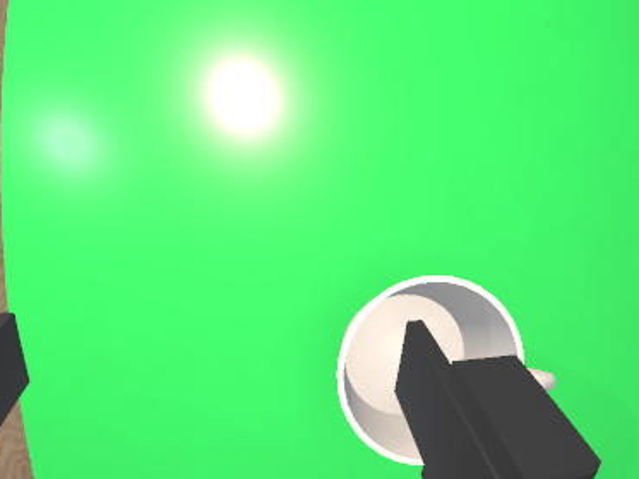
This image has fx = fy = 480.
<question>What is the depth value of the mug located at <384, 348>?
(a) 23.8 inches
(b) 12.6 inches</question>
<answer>(b)</answer>
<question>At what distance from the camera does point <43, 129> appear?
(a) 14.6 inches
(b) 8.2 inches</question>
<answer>(a)</answer>
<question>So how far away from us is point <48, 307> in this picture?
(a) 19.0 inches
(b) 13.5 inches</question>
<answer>(b)</answer>
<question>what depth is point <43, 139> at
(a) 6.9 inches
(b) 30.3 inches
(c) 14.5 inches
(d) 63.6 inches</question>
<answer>(c)</answer>
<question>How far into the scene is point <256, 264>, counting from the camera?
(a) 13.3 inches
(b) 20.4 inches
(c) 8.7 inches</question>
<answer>(a)</answer>
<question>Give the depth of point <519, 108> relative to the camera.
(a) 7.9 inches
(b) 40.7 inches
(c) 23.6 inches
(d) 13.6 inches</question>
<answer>(d)</answer>
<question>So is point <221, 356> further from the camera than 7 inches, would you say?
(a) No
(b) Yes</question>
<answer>(b)</answer>
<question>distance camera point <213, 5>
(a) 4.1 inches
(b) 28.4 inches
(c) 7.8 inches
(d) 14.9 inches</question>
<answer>(d)</answer>
